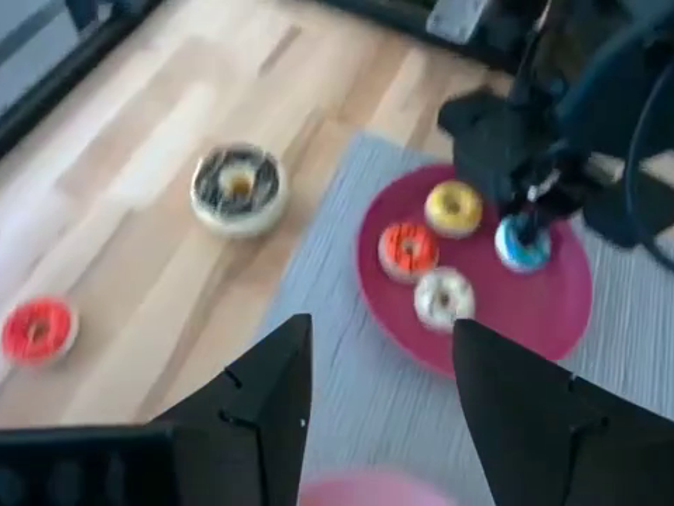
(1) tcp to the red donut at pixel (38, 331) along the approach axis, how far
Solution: 19.4 cm
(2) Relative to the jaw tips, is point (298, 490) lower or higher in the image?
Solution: Lower
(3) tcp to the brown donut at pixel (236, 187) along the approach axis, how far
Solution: 28.2 cm
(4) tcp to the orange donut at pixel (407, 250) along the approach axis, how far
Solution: 26.1 cm
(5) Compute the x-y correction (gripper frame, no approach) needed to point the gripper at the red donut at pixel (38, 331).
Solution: 23.7 cm to the left; 10.7 cm down
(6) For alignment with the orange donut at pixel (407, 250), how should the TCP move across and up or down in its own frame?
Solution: 3.8 cm to the right; 6.8 cm down
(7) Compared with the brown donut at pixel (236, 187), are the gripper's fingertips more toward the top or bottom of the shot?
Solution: Bottom
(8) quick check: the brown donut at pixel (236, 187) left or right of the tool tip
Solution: Left
